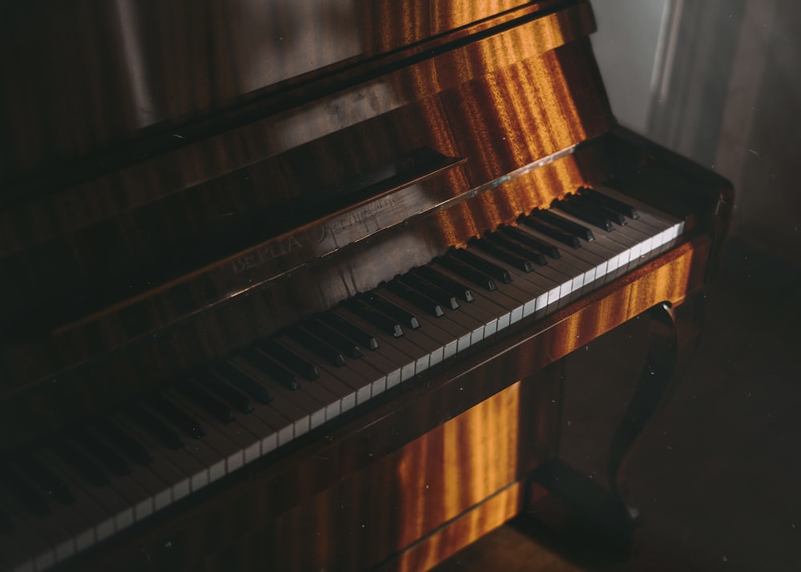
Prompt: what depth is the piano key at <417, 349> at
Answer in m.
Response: Estimated at 1.82 m.

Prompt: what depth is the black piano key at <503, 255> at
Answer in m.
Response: Estimated at 2.00 m.

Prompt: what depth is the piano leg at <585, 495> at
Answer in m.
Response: Estimated at 2.48 m.

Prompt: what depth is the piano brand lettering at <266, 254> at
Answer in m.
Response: Estimated at 1.82 m.

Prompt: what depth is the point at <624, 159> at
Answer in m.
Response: Estimated at 2.19 m.

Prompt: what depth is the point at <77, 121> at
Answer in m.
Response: Estimated at 1.69 m.

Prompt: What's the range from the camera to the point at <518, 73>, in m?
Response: Maybe 2.10 m.

